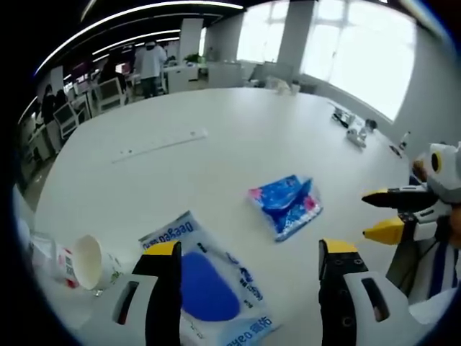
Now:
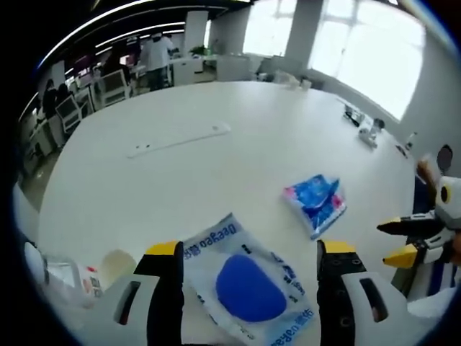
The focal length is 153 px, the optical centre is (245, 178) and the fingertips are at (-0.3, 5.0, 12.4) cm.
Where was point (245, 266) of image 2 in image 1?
[200, 264]
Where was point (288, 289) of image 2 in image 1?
[243, 293]
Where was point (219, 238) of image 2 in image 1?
[175, 234]
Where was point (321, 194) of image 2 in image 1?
[291, 195]
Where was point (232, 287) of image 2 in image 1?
[187, 285]
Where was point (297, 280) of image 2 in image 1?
[253, 284]
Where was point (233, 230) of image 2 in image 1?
[190, 228]
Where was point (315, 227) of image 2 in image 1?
[282, 229]
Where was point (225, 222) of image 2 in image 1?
[182, 219]
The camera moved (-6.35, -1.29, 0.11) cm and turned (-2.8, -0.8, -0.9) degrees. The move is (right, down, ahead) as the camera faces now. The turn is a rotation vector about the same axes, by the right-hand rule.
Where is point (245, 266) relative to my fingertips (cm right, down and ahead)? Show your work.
Match in image 1: (200, 264)
Lens distortion: too large to triangulate
Depth by eye ≈ 18.8 cm
Right of the camera ≈ 0.0 cm
Down from the camera ≈ 12.2 cm
From the fingertips = (right, down, depth) - fingertips = (0.0, 12.2, 18.8) - (-0.3, 5.0, 12.4) = (0.3, 7.2, 6.4) cm
Between the fingers? no
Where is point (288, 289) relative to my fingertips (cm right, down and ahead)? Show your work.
Match in image 1: (243, 293)
Lens distortion: too large to triangulate
Depth by eye ≈ 17.2 cm
Right of the camera ≈ 6.2 cm
Down from the camera ≈ 16.0 cm
From the fingertips = (right, down, depth) - fingertips = (6.2, 16.0, 17.2) - (-0.3, 5.0, 12.4) = (6.5, 11.0, 4.8) cm
Between the fingers? no
